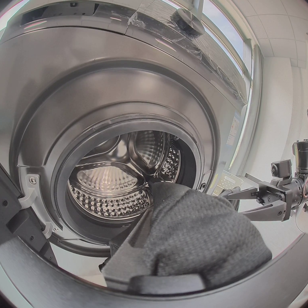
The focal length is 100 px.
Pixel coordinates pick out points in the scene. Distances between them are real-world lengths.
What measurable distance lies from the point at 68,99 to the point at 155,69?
0.111 metres

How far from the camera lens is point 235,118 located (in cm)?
24.8

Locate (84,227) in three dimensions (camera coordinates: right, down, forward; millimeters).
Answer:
(-149, 156, 169)

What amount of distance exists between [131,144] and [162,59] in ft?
1.175

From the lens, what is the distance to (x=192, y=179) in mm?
258

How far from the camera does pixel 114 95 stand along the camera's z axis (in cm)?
11.1

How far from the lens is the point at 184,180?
0.284 m

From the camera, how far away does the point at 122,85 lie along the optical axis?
0.359ft

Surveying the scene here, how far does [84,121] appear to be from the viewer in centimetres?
10.6

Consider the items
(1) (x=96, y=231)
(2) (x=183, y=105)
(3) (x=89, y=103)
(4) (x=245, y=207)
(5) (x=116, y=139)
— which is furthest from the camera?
(4) (x=245, y=207)

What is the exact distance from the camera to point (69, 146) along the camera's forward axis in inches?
4.13

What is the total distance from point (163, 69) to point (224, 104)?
17.2 cm

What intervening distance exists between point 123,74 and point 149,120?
2.66 inches

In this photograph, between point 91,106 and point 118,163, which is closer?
point 91,106

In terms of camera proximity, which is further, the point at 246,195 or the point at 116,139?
the point at 116,139

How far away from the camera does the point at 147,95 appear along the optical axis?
12.9cm

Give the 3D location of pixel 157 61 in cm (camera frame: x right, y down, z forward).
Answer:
(0.3, -12.0, 10.6)
